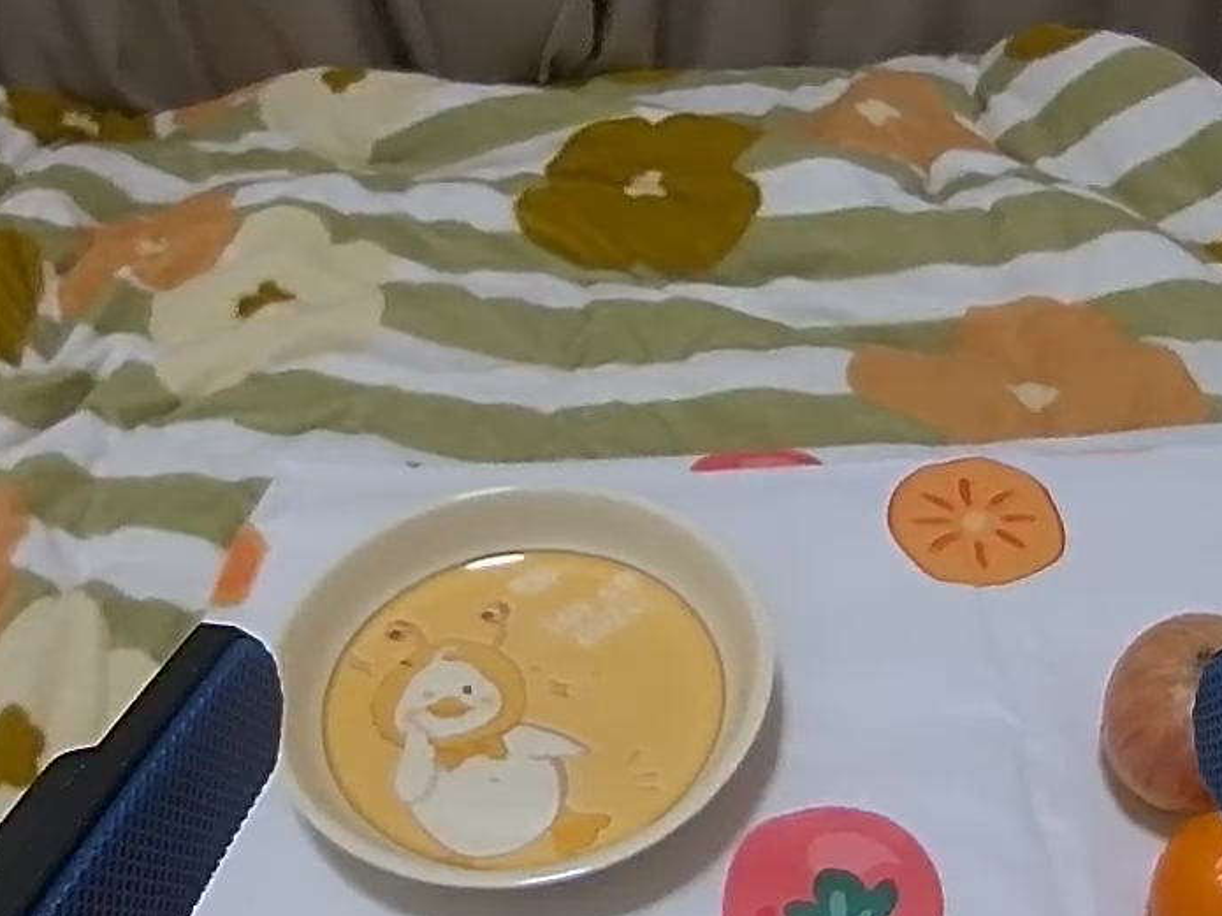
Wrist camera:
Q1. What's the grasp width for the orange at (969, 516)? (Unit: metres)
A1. 0.083 metres

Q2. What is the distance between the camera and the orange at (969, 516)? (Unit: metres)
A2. 0.495 metres

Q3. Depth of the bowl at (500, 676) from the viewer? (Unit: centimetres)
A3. 41.4 centimetres

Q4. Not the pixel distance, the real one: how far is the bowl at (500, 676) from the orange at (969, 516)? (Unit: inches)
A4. 8.9 inches

